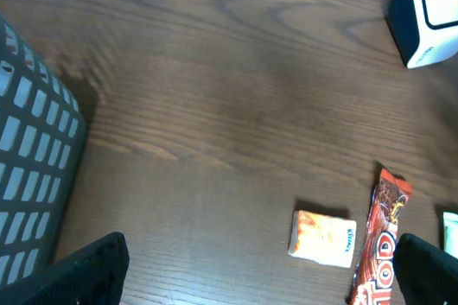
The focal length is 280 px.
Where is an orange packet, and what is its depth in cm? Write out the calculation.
Location: (325, 238)
Endpoints: (291, 233), (355, 245)
Apparent span = √((355 − 291)² + (245 − 233)²) = 65 px
Physical span ≈ 7.5 cm
Distance = focal length × physical span ÷ apparent span = 280 × 7.5 ÷ 65 = 32.3 cm
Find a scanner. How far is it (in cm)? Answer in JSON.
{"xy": [431, 24], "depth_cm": 37.2}
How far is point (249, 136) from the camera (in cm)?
38.3
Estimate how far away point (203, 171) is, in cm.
36.6
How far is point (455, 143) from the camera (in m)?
0.41
